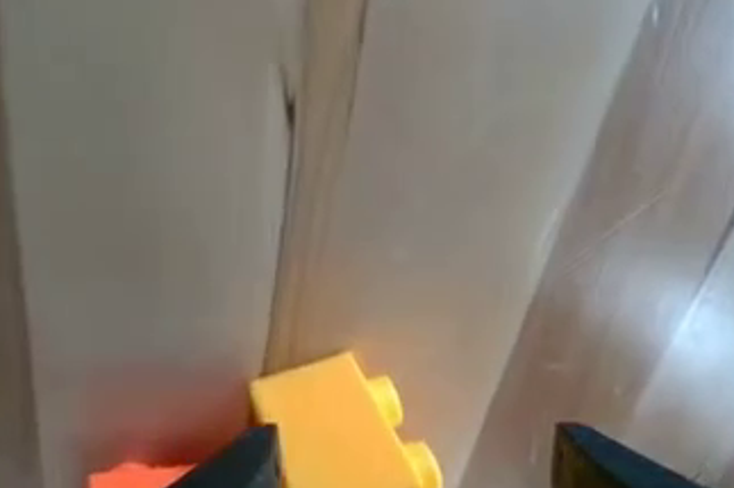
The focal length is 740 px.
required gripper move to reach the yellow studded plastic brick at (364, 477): 0.9 cm to the left / 0.6 cm down / 0.3 cm forward
